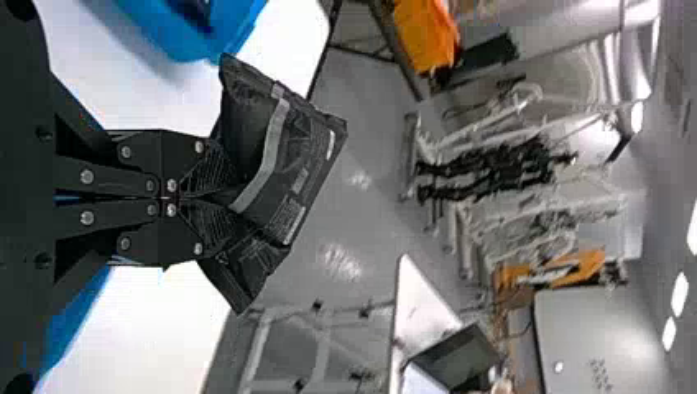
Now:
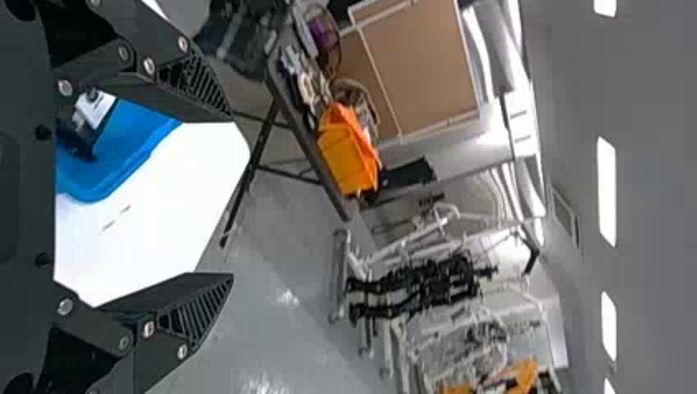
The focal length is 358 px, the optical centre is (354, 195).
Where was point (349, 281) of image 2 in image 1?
[418, 165]
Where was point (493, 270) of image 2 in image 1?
[572, 157]
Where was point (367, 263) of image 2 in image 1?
[437, 147]
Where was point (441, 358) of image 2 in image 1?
[504, 240]
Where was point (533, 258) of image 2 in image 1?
[621, 146]
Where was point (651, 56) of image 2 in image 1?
out of view
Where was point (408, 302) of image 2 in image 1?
[476, 186]
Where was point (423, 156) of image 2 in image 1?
[506, 31]
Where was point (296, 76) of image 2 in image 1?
out of view
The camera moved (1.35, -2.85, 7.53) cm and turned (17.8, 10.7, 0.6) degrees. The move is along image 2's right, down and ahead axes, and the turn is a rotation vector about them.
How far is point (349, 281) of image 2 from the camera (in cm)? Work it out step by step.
In image 1: (418, 165)
Lens distortion: small
With the camera's turn undone = (418, 165) rotated by (-17.8, -10.7, -0.6) degrees = (351, 277)
Disparity in y = 277 − 281 = -4 px, too small to triangulate
Depth by eye ≈ 325.6 cm
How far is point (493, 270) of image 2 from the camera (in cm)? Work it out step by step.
In image 1: (572, 157)
Lens distortion: small
With the camera's turn undone = (572, 157) rotated by (-17.8, -10.7, -0.6) degrees = (491, 266)
Disparity in y = 266 − 270 = -4 px, too small to triangulate
Depth by eye ≈ 294.4 cm
